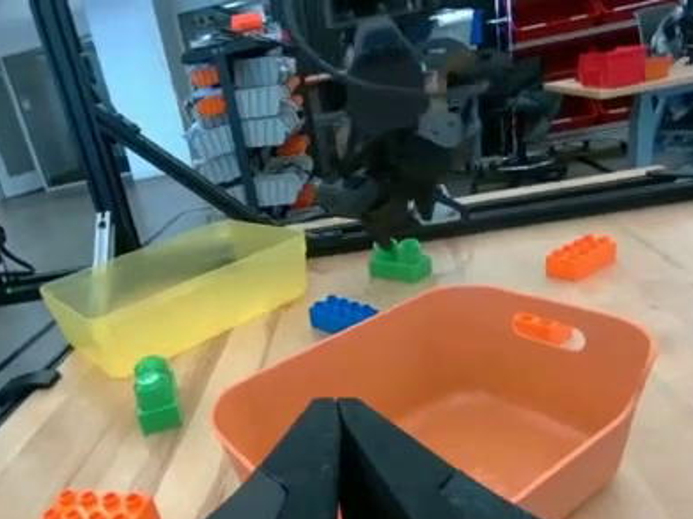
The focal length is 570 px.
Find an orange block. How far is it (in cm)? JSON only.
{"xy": [89, 514], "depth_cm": 33.0}
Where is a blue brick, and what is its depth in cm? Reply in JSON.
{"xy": [337, 312], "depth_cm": 52.0}
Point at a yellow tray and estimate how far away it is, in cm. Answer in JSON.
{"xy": [137, 309], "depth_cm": 52.0}
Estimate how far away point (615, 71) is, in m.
2.173
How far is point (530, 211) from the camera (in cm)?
68.5
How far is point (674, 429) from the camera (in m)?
0.325
